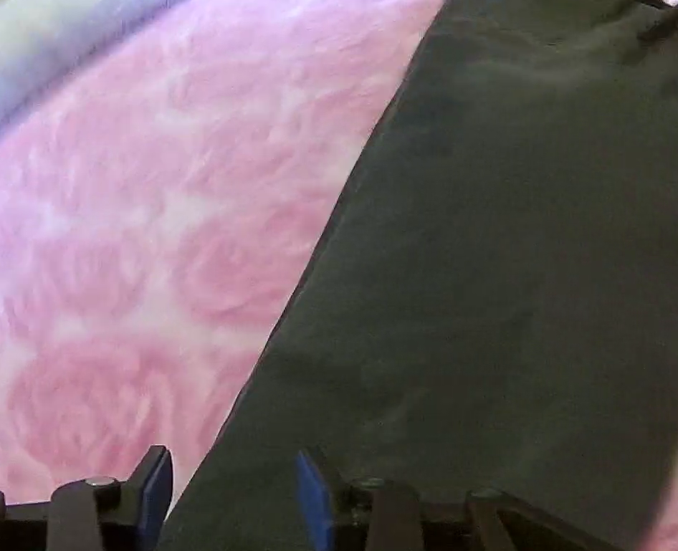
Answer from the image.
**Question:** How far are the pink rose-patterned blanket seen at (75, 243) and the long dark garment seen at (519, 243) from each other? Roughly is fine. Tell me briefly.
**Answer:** About 29 centimeters apart.

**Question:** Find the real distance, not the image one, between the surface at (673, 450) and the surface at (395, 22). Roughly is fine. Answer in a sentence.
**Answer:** I get 45 centimeters.

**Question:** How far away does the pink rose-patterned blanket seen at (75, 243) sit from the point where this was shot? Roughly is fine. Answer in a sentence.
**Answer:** It's roughly 34 centimeters from the lens.

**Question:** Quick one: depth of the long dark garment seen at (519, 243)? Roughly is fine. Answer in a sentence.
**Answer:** It's roughly 24 centimeters from the lens.

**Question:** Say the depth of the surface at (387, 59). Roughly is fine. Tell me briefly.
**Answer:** About 42 centimeters from the camera.

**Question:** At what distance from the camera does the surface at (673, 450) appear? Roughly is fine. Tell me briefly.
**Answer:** 16 centimeters or so.

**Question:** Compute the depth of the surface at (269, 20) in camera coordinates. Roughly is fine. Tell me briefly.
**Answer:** Around 56 centimeters.

